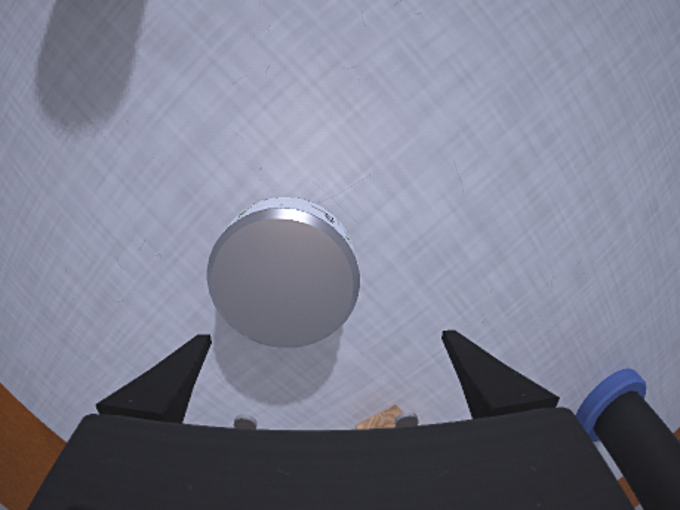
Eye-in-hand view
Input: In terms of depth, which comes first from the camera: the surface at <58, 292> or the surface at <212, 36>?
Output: the surface at <212, 36>
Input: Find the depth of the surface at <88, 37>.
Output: roughly 16.5 centimeters
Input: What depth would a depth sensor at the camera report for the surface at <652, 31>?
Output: roughly 17.2 centimeters
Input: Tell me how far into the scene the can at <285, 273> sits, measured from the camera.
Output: roughly 19.1 centimeters
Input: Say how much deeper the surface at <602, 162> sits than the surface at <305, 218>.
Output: roughly 2.8 centimeters
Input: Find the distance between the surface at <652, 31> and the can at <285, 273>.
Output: roughly 32.5 centimeters
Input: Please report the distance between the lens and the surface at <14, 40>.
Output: roughly 15.5 centimeters
